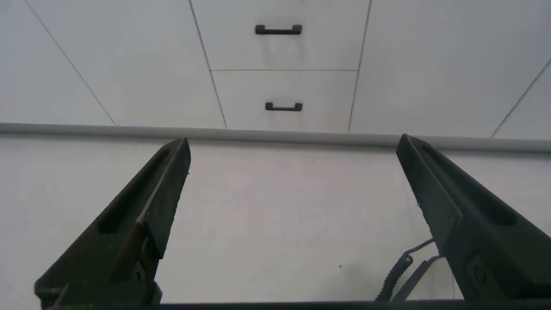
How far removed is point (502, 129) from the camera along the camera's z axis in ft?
2.673

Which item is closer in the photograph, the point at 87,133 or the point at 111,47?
the point at 111,47

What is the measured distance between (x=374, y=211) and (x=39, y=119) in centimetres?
116.4

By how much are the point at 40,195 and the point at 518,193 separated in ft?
4.921

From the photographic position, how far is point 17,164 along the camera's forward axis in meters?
1.026

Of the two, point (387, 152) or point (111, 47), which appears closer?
point (111, 47)

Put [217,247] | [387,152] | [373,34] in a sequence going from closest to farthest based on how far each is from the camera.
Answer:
[373,34] < [217,247] < [387,152]

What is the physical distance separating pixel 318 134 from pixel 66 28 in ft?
2.470

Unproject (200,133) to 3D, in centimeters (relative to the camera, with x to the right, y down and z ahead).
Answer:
(-26.2, -9.1, 101.3)

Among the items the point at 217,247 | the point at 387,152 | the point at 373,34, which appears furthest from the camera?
the point at 387,152

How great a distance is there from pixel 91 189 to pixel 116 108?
278 millimetres

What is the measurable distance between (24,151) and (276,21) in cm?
107.1

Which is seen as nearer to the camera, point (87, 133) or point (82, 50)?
point (82, 50)

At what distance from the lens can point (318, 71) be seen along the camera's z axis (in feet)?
2.358

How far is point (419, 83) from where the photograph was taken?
0.717m

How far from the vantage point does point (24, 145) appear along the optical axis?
108.7 cm

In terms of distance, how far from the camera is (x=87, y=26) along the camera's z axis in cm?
69.5

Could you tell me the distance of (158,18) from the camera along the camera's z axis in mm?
662

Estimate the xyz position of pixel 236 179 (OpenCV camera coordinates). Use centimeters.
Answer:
(-12.2, 6.4, 92.3)

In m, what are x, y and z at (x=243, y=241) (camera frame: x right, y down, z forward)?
(-0.086, 0.226, 0.790)

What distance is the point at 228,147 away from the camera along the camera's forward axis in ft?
3.310

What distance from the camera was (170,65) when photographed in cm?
75.9

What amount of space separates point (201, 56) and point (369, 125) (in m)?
0.506
